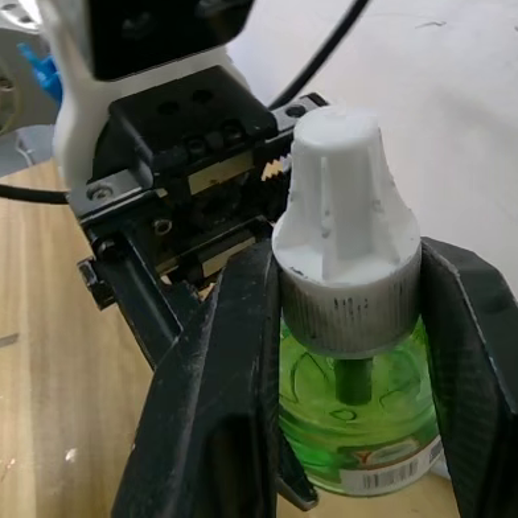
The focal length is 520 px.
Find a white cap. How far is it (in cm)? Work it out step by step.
Position in the image: (346, 241)
Endpoints: (346, 110), (346, 357)
Size in pixels = 357 - 110 = 247 px
Physical size: about 4.2 cm
Depth = focal length * physical size / size in pixels = 520 * 4.2 / 247 = 8.8 cm
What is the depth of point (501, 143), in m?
0.22
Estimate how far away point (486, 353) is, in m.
0.07
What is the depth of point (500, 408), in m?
0.06
